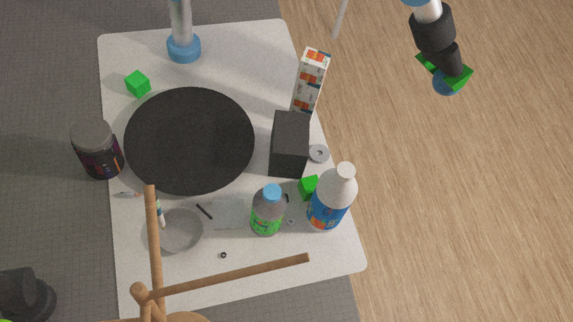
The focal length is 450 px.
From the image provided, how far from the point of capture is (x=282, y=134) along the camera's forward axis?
824mm

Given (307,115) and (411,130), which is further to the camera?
(411,130)

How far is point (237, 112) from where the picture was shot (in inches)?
36.48

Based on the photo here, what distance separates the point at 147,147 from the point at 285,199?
0.307 metres

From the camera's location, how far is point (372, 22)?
2108mm

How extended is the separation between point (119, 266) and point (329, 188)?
0.381m

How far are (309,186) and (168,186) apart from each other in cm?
26.2

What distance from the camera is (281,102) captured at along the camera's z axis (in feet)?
3.203

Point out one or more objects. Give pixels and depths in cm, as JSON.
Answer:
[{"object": "box", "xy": [289, 144], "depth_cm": 81.6}, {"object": "cube", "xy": [307, 186], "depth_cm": 84.4}, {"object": "jar", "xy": [97, 147], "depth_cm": 74.4}]

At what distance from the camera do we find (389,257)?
155.0cm

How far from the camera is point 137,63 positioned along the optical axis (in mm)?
979

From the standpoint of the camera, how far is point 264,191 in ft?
2.351

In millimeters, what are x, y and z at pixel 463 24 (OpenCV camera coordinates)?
(859, -661, 2179)

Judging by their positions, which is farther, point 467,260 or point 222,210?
point 467,260

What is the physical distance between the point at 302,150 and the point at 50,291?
469 mm

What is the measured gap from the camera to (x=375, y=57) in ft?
6.558

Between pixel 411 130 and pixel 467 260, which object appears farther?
pixel 411 130

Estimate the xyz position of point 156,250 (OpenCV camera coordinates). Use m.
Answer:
(-0.136, 0.093, 0.471)
